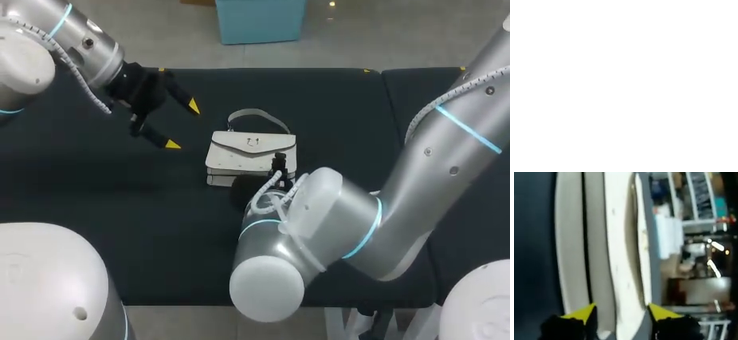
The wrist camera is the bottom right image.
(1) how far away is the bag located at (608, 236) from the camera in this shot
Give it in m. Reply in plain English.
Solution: The bag located at (608, 236) sits 0.11 m from the camera.
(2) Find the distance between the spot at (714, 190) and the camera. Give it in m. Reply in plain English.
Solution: The spot at (714, 190) has a depth from the camera of 3.27 m.
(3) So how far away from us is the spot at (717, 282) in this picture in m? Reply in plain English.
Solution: From where the picture was taken, the spot at (717, 282) is about 4.05 m away.
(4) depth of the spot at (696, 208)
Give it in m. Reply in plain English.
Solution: The camera depth at the spot at (696, 208) is 2.40 m.
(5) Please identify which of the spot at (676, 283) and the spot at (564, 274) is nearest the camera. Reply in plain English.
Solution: Comparing how far the spot at (676, 283) and the spot at (564, 274) are from the camera, the nearer is the spot at (564, 274).
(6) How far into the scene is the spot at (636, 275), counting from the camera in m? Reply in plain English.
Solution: Measured from the camera, the spot at (636, 275) is 0.16 m away.
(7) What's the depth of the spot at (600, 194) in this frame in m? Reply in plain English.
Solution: The range from the camera to the spot at (600, 194) is 0.11 m.
